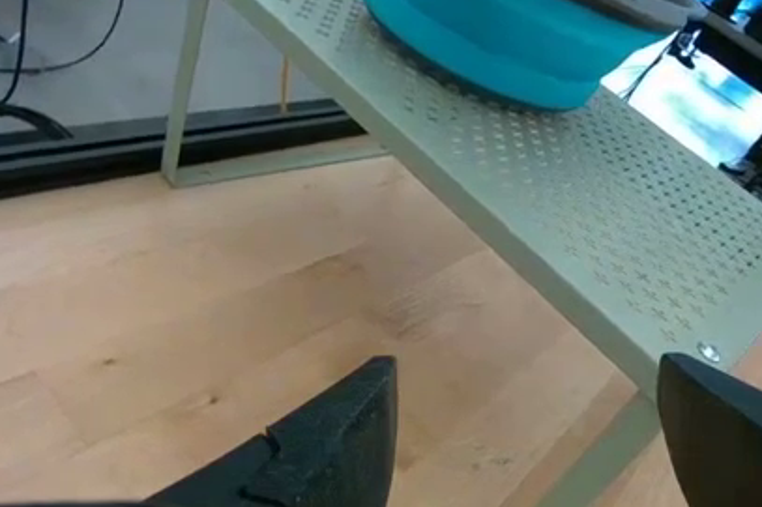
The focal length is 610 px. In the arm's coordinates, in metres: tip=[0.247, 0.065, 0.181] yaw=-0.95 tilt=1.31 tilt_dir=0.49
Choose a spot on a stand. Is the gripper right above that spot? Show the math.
Stand: pixel (616, 171)
Where the gripper would land: below the picture
Offset right in the picture ≈ 0.086 m
Offset up in the picture ≈ 0.201 m
Picture right, in the arm's axes = (cos(yaw), sin(yaw)) = (cos(-0.95), sin(-0.95)) = (0.582, -0.813)
Picture up, in the arm's axes = (-sin(yaw), cos(yaw)) = (0.813, 0.582)
Move = offset right × picture right + offset up × picture up = 0.086 × (0.582, -0.813) + 0.201 × (0.813, 0.582) = (0.213, 0.047) m
Goal = tip + move = (0.247, 0.065) + (0.213, 0.047) = (0.460, 0.112) m
Length of the move = √(0.213² + 0.047²) = 0.218 m
Lined up (within 0.02 m)? 0.218 ≥ 0.02, so no
